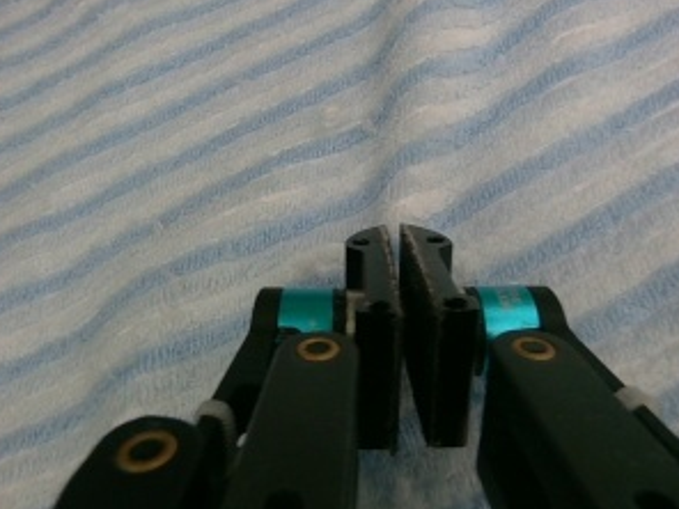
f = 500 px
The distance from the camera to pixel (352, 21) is 6.7 inches.
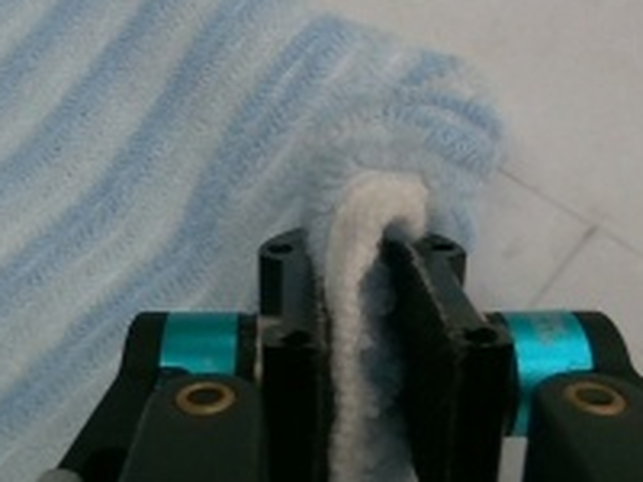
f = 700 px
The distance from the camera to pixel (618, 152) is 4.9 inches.
